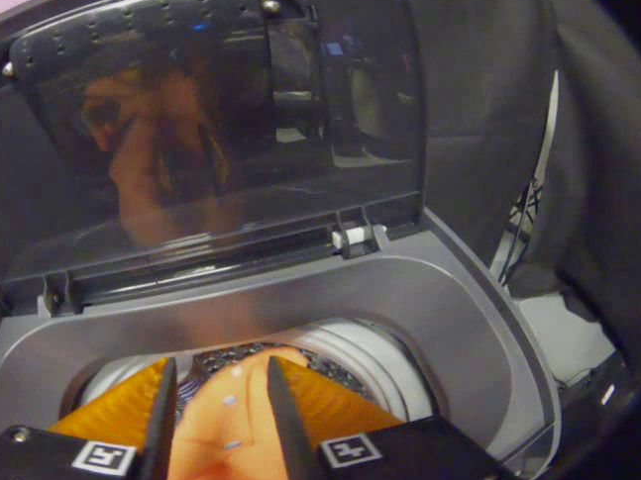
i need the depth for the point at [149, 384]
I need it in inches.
~4.2 in
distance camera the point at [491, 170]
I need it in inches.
~24.7 in
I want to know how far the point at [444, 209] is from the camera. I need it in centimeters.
~64.5 cm
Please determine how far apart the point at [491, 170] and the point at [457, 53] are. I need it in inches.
~12.0 in
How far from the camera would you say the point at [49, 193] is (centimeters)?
~17.8 cm
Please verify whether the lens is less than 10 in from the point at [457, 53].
no
